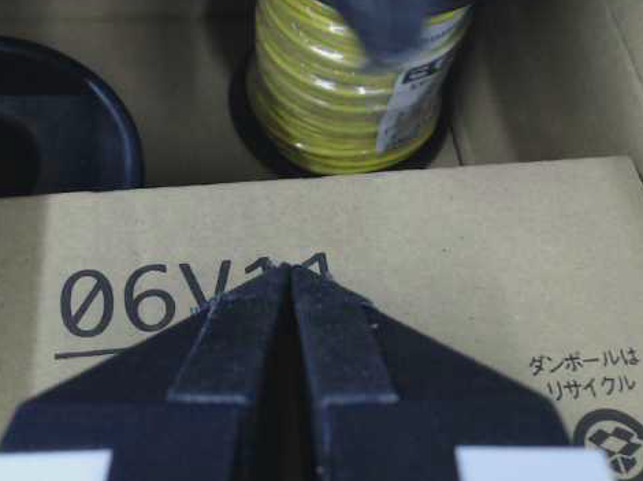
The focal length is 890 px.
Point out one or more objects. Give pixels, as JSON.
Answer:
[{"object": "yellow spool", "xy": [334, 97]}]

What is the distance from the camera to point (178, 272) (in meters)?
0.167

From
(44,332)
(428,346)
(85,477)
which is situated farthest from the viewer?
(44,332)

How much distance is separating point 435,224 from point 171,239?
2.16 inches

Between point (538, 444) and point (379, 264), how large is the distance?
0.095m

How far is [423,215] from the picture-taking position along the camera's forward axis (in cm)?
18.7

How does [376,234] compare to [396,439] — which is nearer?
[396,439]

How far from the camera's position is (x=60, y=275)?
0.163 metres

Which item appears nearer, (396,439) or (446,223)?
(396,439)

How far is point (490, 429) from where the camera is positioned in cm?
8.8

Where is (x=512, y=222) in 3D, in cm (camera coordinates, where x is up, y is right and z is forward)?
(0.4, 4.0, 18.8)

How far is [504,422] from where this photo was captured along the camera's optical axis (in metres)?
0.090

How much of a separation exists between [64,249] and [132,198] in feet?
0.055

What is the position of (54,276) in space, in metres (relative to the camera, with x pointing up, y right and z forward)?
(-0.007, -0.049, 0.163)

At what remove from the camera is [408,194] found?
7.46 inches

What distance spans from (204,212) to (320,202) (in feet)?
0.082

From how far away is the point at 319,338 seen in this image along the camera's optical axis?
4.78 inches

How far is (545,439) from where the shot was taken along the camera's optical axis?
0.086m
